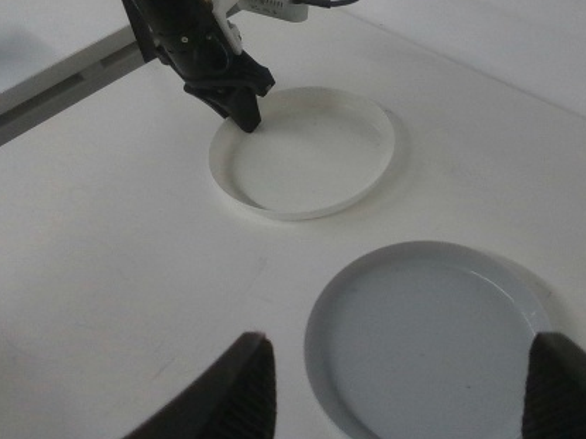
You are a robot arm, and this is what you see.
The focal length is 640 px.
From the end effector fingertips to the grey bowl at (427, 332) it is 0.39 m.
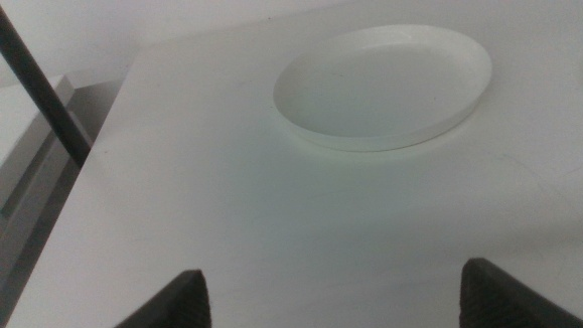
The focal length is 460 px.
From the end effector fingertips to the dark pole at (41, 91) it is 0.37 m.
